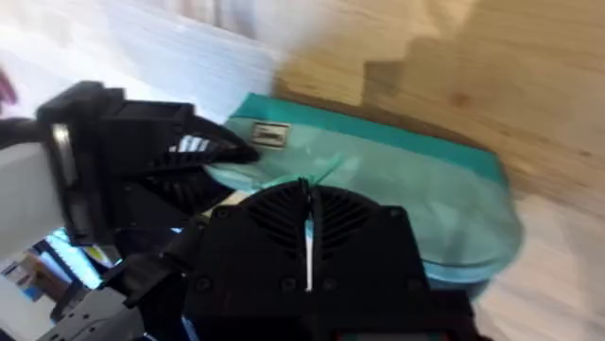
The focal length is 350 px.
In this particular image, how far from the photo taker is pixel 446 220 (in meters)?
0.218

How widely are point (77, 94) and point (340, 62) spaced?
0.582ft

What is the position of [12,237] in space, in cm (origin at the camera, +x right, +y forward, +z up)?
(-16.9, 19.9, -4.1)

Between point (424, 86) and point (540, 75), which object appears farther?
point (424, 86)

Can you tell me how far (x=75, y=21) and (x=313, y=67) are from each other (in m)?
0.282

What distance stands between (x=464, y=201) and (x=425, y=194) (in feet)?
0.076

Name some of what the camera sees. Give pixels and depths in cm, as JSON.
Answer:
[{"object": "bag", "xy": [415, 189], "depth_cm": 22.6}]

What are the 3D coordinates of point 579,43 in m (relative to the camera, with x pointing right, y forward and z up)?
(0.145, 0.183, 0.065)

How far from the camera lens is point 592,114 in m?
0.200

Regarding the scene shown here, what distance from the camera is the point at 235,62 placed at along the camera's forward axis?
30.0cm

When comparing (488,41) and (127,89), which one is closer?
(488,41)

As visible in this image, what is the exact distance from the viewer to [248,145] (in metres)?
0.261

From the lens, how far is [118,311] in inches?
14.84

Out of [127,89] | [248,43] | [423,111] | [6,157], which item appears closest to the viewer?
[6,157]

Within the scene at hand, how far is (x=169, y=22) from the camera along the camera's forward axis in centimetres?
30.9

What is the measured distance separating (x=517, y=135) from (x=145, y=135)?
0.793 feet

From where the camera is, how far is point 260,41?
0.906 ft

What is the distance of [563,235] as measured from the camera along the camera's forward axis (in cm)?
25.4
